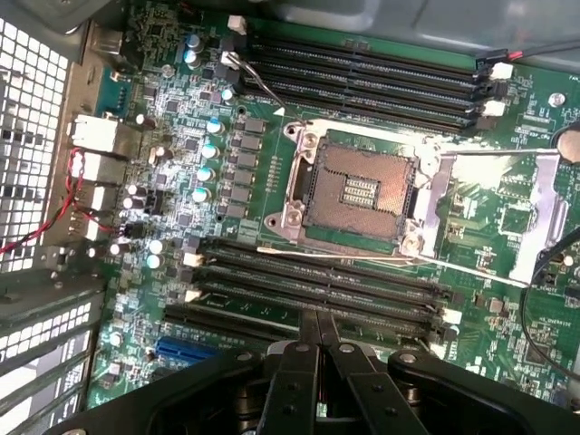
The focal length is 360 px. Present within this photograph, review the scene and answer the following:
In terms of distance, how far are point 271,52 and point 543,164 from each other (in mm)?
155

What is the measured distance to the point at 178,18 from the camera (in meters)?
0.219

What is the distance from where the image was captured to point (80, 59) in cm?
19.1

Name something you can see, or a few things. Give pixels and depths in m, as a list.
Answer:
- bare processor socket [359,190]: 0.212 m

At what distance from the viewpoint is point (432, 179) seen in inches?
8.02

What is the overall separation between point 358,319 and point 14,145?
198 mm

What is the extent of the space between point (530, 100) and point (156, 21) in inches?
9.04

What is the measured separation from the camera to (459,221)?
208 millimetres

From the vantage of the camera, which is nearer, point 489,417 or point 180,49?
point 489,417

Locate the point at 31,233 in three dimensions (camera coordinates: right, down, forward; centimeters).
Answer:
(-13.3, 0.6, 18.2)

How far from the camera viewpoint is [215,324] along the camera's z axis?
0.211m

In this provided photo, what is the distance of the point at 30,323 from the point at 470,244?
0.771 ft

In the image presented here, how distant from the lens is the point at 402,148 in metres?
0.210

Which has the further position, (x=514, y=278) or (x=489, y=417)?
(x=514, y=278)

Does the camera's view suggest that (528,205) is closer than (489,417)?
No

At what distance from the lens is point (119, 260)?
0.738 ft

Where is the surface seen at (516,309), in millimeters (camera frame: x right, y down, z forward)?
(132, 51, 206)

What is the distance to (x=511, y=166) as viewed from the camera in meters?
0.205
